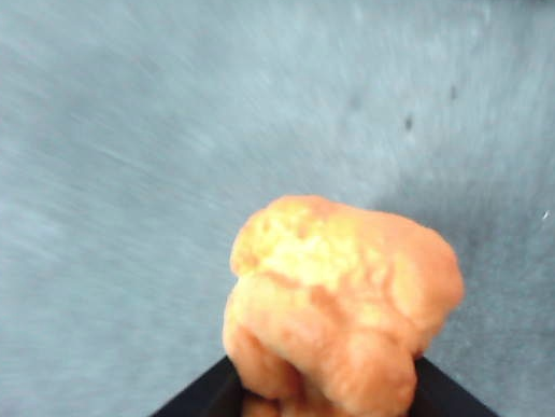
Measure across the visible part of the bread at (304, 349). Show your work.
True size: about 4.0 cm
Edges: (225, 349), (425, 349)
Apparent size = 425 - 225 = 200 px
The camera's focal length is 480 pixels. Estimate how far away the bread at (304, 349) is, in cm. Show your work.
Depth = focal length * true size / apparent size = 480 * 4.0 / 200 = 9.6 cm
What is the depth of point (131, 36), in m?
0.228
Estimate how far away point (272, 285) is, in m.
0.093
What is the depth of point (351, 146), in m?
0.204
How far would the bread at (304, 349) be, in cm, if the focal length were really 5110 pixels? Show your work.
Depth = focal length * true size / apparent size = 5110 * 4.0 / 200 = 102.2 cm
